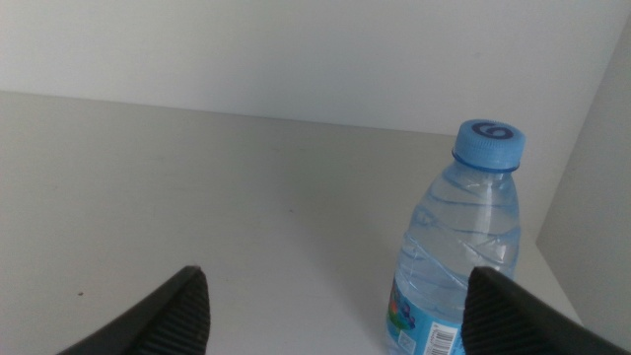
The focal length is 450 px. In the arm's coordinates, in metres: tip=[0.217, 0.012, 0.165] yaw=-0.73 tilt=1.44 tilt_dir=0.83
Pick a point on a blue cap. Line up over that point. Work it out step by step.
Blue cap: at (488, 149)
Where the gripper would land: below the image
Error right in the image ≈ 0.073 m
Error up in the image ≈ 0.097 m
Image right, in the arm's axes = (cos(yaw), sin(yaw)) = (cos(-0.73), sin(-0.73)) = (0.745, -0.667)
Image up, in the arm's axes = (-sin(yaw), cos(yaw)) = (0.667, 0.745)
Move = error right × image right + error up × image up = 0.073 × (0.745, -0.667) + 0.097 × (0.667, 0.745) = (0.119, 0.024) m
New position = tip + move = (0.217, 0.012) + (0.119, 0.024) = (0.336, 0.036) m
Distance to move = √(0.119² + 0.024²) = 0.121 m
Lined up before the move (within 0.02 m)? 0.121 ≥ 0.02, so no
